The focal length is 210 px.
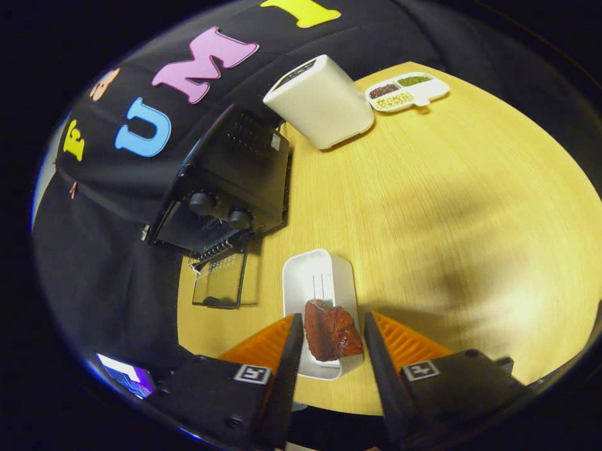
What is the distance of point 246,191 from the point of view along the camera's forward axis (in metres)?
0.287

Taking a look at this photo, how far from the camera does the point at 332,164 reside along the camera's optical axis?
33.3 cm

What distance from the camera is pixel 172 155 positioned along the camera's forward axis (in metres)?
0.745

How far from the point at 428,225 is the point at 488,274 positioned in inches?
3.49

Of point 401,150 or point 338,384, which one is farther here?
point 401,150

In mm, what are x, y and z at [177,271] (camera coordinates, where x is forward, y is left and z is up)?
(938, 678, -269)

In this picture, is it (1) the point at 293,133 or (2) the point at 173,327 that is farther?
(2) the point at 173,327

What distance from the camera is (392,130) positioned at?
271 millimetres

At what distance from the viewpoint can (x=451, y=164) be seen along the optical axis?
0.188 m

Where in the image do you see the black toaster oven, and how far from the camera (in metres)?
[229, 181], 0.267 metres

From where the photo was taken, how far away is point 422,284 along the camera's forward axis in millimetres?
170

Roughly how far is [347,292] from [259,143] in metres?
0.311

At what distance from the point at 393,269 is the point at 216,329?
43.8 cm

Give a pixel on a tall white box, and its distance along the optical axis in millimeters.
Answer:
(323, 103), 249 millimeters

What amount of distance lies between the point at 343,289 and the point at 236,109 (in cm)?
39.6

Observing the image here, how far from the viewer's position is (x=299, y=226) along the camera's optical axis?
0.326 m

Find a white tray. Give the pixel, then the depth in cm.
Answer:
[316,279], 24.8 cm

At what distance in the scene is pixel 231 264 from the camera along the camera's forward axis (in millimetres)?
429

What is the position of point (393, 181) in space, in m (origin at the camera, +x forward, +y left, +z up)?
(0.238, -0.116, 0.065)

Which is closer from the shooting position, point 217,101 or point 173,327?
point 217,101
